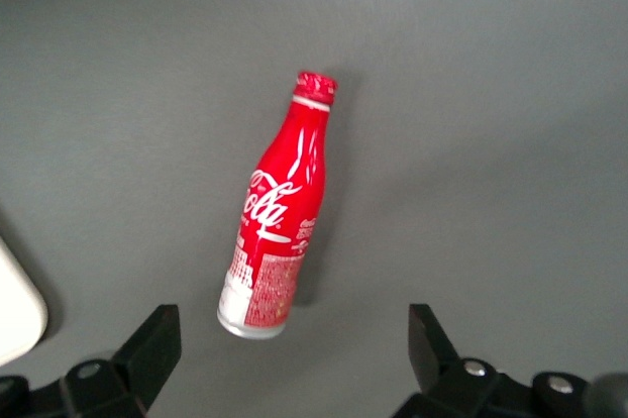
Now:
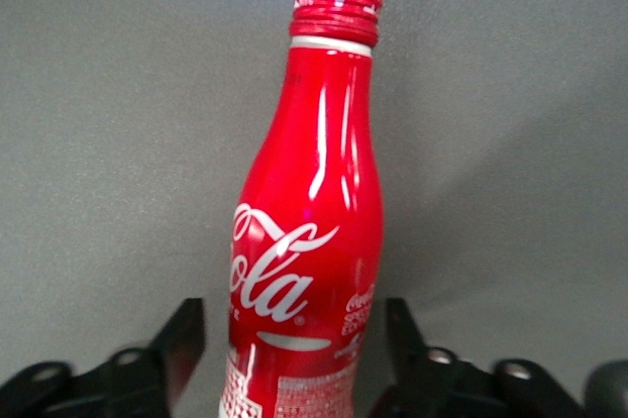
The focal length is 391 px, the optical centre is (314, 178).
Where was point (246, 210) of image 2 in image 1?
[260, 173]
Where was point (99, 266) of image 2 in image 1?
[165, 198]
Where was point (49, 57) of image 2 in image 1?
[157, 78]
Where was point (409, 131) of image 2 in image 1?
[346, 146]
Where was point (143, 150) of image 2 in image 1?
[202, 137]
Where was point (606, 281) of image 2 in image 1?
[438, 238]
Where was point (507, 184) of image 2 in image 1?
[393, 181]
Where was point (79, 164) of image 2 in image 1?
[163, 139]
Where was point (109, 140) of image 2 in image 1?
[183, 128]
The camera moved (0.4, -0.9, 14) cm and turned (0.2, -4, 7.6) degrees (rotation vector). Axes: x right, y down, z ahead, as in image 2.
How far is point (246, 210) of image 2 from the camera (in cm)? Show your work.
In image 1: (260, 173)
Lens distortion: small
With the camera's turn undone = (260, 173) rotated by (-0.2, 4, -7.6) degrees = (287, 180)
Disparity in x = 287 − 246 = 41 px
Pixels from centre = 287 − 314 = -27 px
Depth = (focal length × move right − pixels from centre × move ahead) / disparity = (391 × 0.4 − (-27) × 14) / 41 = (156.4 − (-378)) / 41 = 534.4 / 41 = 13.0 cm
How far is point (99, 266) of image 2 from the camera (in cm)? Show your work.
In image 1: (165, 198)
Lens distortion: small
With the camera's turn undone = (165, 198) rotated by (-0.2, 4, -7.6) degrees = (199, 216)
Disparity in x = 199 − 99 = 100 px
Pixels from centre = 199 − 314 = -115 px
Depth = (focal length × move right − pixels from centre × move ahead) / disparity = (391 × 0.4 − (-115) × 14) / 100 = (156.4 − (-1610)) / 100 = 1766.4 / 100 = 17.7 cm
